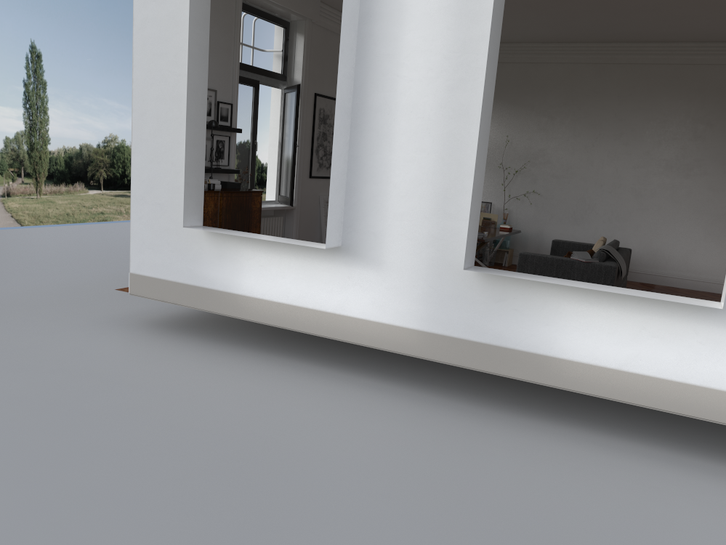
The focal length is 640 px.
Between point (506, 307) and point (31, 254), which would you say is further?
point (31, 254)

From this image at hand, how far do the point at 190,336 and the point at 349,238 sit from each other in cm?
240

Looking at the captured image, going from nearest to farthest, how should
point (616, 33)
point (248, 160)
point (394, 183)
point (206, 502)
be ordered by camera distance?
1. point (206, 502)
2. point (394, 183)
3. point (248, 160)
4. point (616, 33)

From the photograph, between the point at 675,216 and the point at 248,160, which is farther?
the point at 675,216

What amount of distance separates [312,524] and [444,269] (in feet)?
8.52

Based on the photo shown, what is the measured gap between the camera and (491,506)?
4.04m

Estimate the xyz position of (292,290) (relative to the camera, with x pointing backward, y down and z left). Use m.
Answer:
(-6.29, 0.17, 0.69)

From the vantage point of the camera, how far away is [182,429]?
189 inches

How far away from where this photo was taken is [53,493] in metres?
3.77

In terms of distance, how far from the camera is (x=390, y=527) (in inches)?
146

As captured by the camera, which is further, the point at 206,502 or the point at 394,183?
the point at 394,183

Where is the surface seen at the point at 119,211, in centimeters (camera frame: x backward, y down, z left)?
(-1129, -106, 426)

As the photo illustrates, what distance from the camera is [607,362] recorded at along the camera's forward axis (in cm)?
506

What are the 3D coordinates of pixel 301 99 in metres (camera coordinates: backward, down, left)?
(-9.86, -2.62, 0.94)

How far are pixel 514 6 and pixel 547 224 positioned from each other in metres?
4.08

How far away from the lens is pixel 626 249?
33.2 feet

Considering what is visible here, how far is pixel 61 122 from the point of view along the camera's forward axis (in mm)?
10001

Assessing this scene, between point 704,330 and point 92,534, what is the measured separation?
14.0 ft

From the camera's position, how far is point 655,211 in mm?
11038

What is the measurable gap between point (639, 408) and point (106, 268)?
27.4 feet

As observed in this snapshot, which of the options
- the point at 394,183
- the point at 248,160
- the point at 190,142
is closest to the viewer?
the point at 394,183

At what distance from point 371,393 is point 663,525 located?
2641 millimetres

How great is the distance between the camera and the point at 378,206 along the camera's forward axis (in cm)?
578
